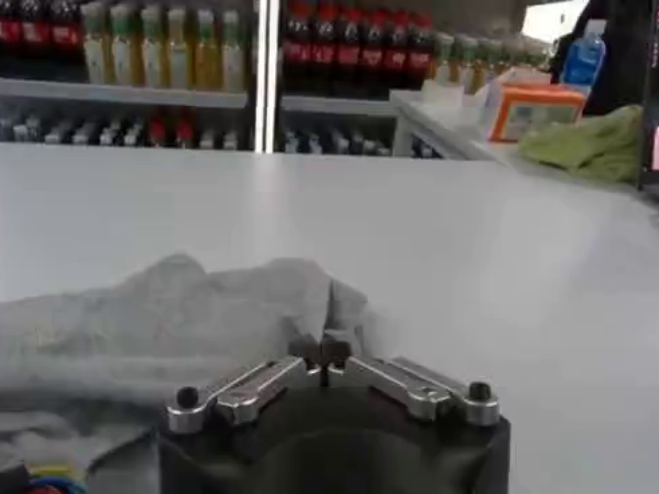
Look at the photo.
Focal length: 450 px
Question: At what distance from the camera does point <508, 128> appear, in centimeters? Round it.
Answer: 80 cm

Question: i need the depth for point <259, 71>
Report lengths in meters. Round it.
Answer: 1.14 m

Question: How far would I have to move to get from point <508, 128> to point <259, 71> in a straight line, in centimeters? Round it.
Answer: 65 cm

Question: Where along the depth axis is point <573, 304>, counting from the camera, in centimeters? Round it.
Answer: 35 cm

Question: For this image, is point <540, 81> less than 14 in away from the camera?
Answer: No

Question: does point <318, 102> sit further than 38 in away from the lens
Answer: Yes

